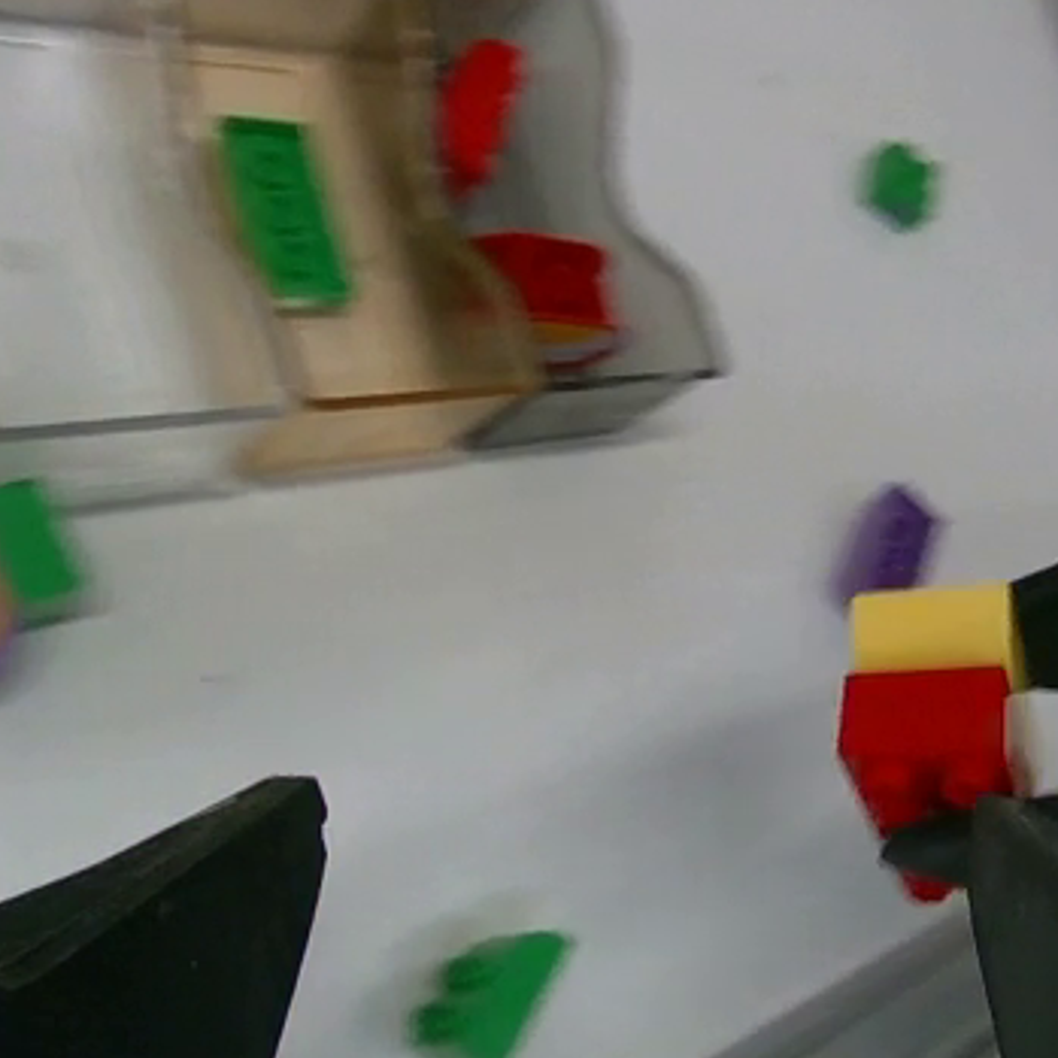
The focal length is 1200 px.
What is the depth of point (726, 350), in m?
0.516
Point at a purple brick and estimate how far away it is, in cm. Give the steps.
Location: (889, 541)
Opposite edges: (848, 538), (925, 567)
Apparent span = √((925 − 848)² + (567 − 538)²) = 82 px
Real span ≈ 3.7 cm
Depth = focal length × real span / apparent span = 1200 × 3.7 / 82 = 54.1 cm
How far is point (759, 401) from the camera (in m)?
0.522
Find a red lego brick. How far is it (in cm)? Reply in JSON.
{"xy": [480, 92], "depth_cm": 42.2}
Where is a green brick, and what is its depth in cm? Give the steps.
Location: (271, 162)
Opposite edges: (254, 119), (311, 307)
Apparent span = √((311 − 254)² + (307 − 119)²) = 196 px
Real span ≈ 6.6 cm
Depth = focal length × real span / apparent span = 1200 × 6.6 / 196 = 40.4 cm
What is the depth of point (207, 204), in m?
0.367
